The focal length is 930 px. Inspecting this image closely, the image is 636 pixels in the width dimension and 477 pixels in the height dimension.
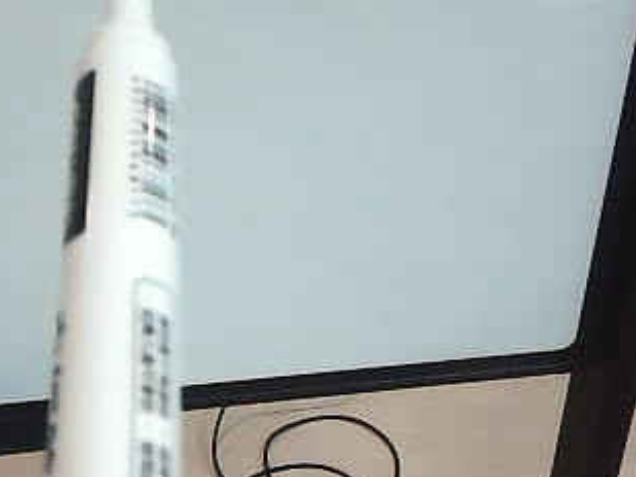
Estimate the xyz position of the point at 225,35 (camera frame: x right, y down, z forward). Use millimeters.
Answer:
(-41, -90, 421)

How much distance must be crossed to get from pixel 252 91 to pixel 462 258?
0.485 feet

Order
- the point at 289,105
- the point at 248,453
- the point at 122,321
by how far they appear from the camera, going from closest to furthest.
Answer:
the point at 122,321
the point at 289,105
the point at 248,453

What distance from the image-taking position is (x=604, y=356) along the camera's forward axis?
547 millimetres

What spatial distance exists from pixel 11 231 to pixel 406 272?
20.4 centimetres

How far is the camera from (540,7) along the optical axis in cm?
45.2

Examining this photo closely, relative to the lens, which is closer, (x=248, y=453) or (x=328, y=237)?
(x=328, y=237)

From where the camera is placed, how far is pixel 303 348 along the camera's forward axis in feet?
1.659

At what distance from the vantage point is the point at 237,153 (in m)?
0.447

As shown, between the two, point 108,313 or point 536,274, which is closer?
point 108,313

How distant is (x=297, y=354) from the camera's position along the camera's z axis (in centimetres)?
50.6

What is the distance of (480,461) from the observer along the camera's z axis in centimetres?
148.0

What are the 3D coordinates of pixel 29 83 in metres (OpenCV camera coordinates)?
(-0.127, -0.069, 0.408)

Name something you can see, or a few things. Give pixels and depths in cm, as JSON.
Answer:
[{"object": "marker pen", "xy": [116, 373], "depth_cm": 10.0}]

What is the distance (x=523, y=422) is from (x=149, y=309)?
5.034 feet

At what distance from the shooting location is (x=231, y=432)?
1.521 metres

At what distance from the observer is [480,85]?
0.462m

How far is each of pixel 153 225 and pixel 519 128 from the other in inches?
15.25
